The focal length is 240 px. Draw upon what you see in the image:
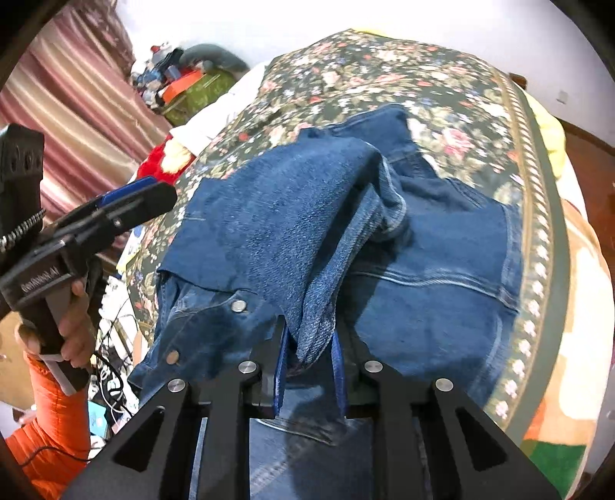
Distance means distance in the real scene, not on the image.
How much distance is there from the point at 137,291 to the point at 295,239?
1.602 ft

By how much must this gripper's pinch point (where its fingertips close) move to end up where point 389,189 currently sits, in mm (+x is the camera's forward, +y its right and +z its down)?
(14, 51, -82)

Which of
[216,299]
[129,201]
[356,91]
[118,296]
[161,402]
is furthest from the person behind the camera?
[118,296]

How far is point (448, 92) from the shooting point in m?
0.280

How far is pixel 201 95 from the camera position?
46.27 inches

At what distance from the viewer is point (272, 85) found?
1.753 ft

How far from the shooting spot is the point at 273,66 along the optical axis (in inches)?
23.58

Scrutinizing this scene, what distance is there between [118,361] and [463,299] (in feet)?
3.275

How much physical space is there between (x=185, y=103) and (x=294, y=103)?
1.290m

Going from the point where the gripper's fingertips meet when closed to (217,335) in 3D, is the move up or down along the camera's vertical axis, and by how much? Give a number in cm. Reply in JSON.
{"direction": "down", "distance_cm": 3.9}

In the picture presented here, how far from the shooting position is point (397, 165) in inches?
10.03

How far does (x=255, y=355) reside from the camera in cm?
8.7

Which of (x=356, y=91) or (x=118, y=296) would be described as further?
(x=118, y=296)

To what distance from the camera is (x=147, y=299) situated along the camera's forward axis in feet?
1.320

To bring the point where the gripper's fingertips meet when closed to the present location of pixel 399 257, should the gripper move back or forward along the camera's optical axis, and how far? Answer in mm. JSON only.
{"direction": "forward", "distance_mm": 50}

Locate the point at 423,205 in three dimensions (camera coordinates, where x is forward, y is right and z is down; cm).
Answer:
(22.3, 11.8, -5.7)

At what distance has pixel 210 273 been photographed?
349mm

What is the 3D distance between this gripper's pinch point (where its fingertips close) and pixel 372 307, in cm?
5.9

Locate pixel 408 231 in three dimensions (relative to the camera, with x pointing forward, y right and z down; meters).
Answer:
(0.189, 0.084, -0.024)

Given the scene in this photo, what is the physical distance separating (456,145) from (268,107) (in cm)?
47.0

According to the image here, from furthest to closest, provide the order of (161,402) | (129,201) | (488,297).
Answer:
(488,297)
(129,201)
(161,402)

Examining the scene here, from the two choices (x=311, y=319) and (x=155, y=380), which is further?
(x=155, y=380)

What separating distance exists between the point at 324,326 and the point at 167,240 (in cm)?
41.6

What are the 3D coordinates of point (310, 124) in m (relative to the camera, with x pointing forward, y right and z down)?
(0.382, 0.000, -0.246)

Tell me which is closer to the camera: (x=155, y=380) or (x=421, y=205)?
(x=155, y=380)

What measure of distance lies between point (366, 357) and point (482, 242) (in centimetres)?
15.3

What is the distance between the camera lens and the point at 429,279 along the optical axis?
163 millimetres
